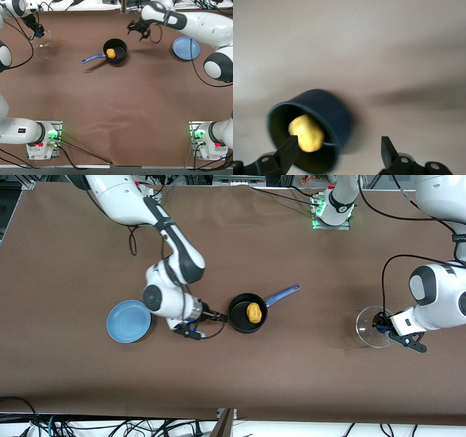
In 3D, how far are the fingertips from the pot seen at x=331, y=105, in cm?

About 12.6 centimeters.

